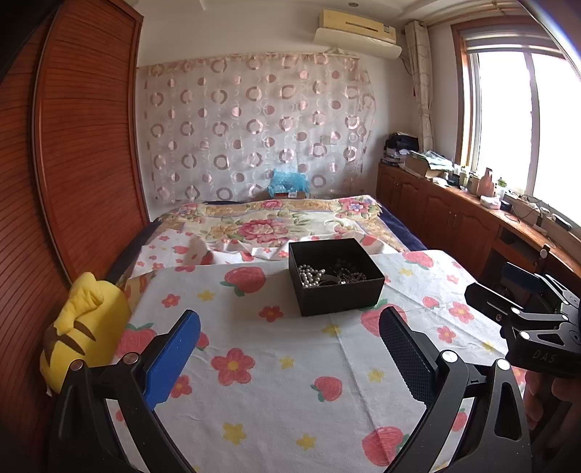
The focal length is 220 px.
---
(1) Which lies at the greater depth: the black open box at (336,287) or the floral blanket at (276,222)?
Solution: The floral blanket lies farther out.
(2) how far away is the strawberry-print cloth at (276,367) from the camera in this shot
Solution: That's 0.246 m.
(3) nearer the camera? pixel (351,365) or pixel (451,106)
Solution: I'd say pixel (351,365).
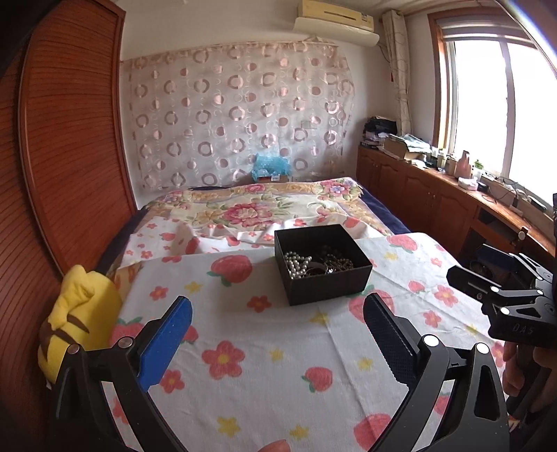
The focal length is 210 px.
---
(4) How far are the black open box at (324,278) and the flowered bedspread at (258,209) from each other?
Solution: Approximately 0.982 m.
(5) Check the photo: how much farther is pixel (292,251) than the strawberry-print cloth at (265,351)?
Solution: Approximately 0.160 m.
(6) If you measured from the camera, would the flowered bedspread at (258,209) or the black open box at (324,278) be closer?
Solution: Should be the black open box.
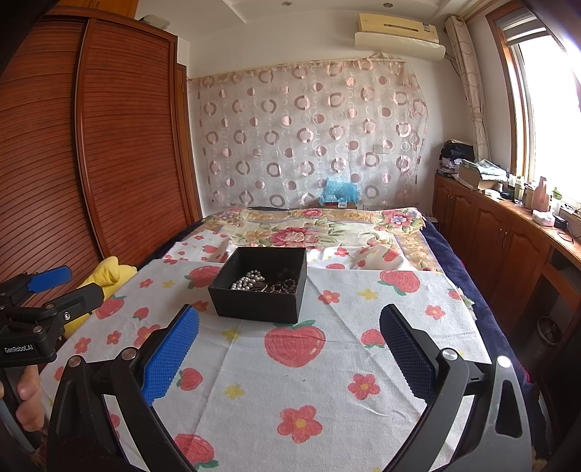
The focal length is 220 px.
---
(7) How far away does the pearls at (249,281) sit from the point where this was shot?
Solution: It's roughly 0.385 m from the lens.
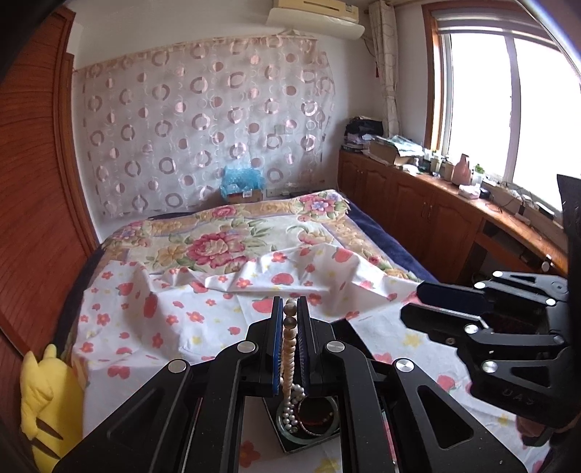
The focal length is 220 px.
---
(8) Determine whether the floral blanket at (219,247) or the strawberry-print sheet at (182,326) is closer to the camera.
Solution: Should be the strawberry-print sheet.
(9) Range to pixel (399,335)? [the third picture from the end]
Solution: Roughly 0.068 m from the viewpoint.
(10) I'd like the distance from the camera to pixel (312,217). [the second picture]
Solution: The depth is 1.121 m.
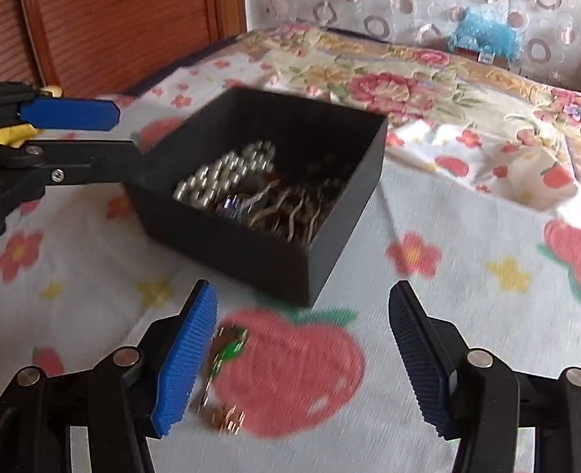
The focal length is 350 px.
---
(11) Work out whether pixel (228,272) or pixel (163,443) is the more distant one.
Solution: Pixel (228,272).
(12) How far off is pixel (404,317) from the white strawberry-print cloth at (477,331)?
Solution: The distance is about 0.104 m.
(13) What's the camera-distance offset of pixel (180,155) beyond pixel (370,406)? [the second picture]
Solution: Roughly 1.689 m farther from the camera.
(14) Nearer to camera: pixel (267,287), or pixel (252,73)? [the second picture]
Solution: Pixel (267,287) sits closer.
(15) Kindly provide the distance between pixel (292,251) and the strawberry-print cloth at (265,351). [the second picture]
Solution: The distance is about 0.203 m.
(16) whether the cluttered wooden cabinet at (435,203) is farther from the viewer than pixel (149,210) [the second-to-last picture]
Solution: No.
